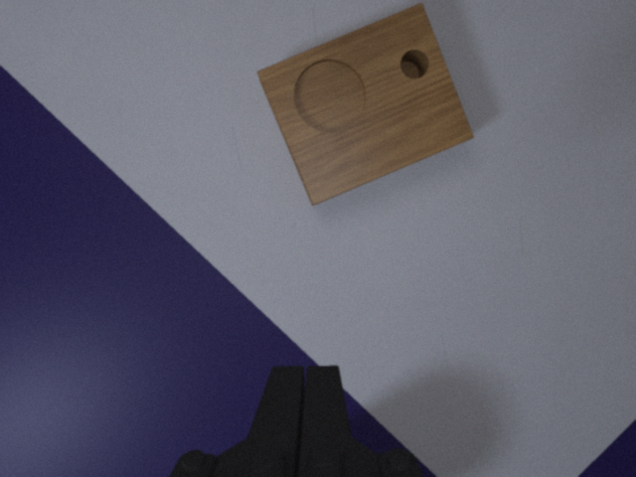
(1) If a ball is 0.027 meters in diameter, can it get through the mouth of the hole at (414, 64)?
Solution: No.
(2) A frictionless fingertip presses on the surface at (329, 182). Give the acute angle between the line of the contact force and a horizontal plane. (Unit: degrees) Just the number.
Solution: 90
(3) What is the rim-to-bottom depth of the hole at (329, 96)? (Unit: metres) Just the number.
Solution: 0.004
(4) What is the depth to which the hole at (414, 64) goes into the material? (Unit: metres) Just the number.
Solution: 0.020
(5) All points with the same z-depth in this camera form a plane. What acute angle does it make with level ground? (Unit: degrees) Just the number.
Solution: 4
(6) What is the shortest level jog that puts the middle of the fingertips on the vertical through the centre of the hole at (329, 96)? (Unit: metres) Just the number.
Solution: 0.113
